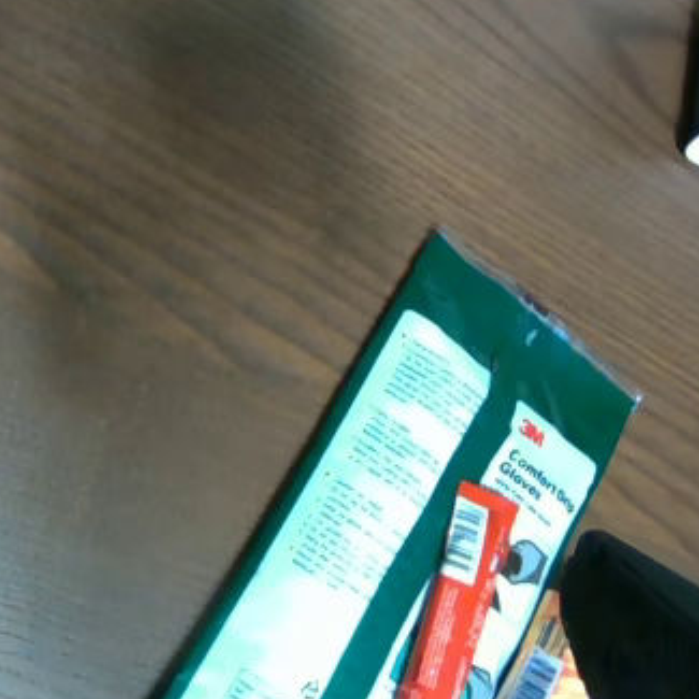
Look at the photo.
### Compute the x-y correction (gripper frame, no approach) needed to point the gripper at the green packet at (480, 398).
It's 10 cm to the right and 10 cm down in the gripper's frame.

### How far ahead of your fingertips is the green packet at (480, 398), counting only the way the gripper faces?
Approximately 19 cm.

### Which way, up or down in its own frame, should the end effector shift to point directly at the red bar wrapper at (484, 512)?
The gripper should go down.

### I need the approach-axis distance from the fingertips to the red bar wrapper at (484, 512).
The red bar wrapper at (484, 512): 16 cm.

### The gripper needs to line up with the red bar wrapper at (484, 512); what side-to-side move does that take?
Approximately 10 cm to the right.

